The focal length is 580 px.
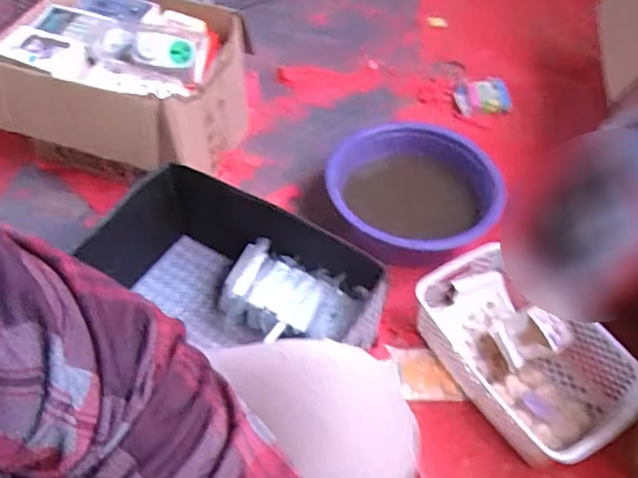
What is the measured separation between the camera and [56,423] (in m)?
0.241

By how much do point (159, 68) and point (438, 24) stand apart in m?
0.768

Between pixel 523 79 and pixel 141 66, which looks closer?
pixel 141 66

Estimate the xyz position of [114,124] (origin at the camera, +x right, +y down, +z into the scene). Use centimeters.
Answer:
(-35.4, -19.8, 96.6)

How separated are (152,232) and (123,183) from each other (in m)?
0.145

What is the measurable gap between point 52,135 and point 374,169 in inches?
23.63

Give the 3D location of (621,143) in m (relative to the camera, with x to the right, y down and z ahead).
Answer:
(0.451, -0.144, 0.899)

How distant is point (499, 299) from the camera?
0.924 metres

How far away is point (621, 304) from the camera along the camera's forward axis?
885 mm

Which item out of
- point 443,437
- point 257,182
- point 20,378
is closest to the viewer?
point 20,378

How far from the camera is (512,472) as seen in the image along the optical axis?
0.816 metres

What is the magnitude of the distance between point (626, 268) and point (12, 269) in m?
0.872

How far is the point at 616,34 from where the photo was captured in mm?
1318

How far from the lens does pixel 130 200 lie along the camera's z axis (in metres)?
1.000

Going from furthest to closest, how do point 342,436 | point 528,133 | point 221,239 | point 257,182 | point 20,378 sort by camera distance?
1. point 528,133
2. point 257,182
3. point 221,239
4. point 342,436
5. point 20,378

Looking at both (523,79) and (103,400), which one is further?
(523,79)

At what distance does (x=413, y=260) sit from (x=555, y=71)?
33.45 inches

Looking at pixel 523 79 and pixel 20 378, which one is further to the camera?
pixel 523 79

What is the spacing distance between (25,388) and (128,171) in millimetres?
957

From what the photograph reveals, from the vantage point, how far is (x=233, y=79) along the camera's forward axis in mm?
1135

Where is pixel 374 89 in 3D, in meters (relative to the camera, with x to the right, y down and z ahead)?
(0.125, -0.342, 1.323)

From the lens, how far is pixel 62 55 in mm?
993

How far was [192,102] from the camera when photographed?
98.5cm
